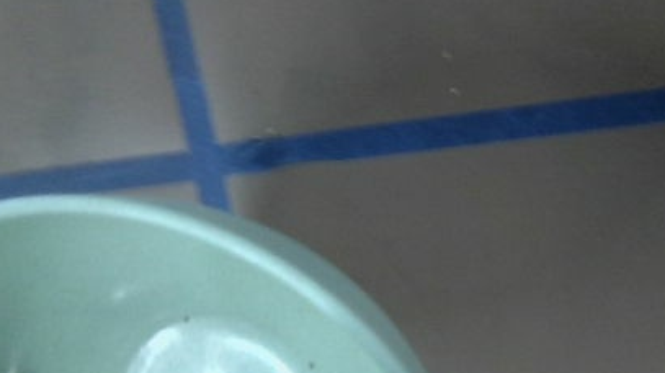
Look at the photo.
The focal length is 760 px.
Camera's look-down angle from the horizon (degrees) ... 75
